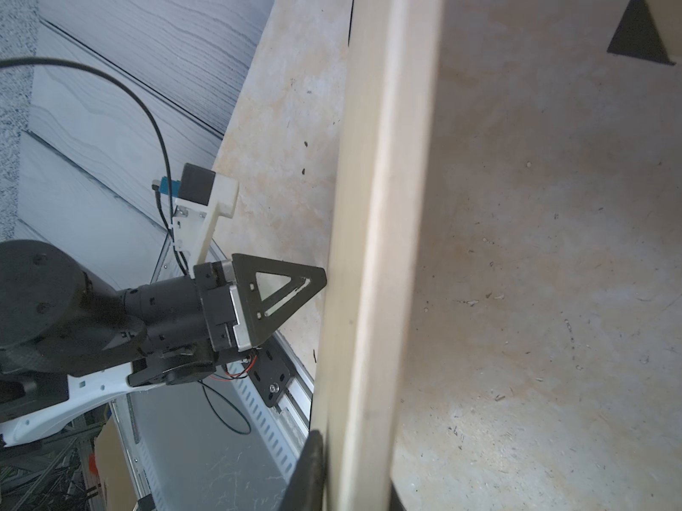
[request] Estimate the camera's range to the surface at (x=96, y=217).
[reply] approx. 55.5 cm
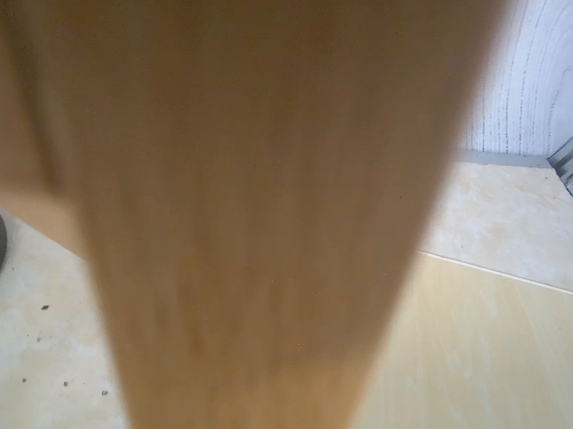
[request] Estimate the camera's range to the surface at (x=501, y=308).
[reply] approx. 30.7 cm
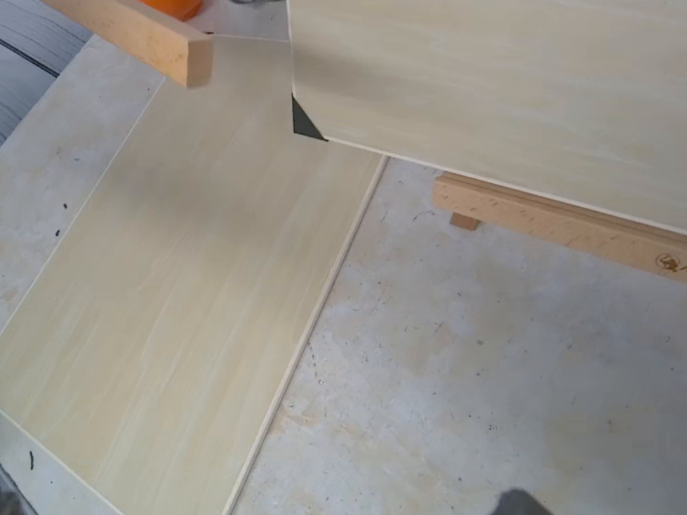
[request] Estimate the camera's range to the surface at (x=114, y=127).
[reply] approx. 51.7 cm
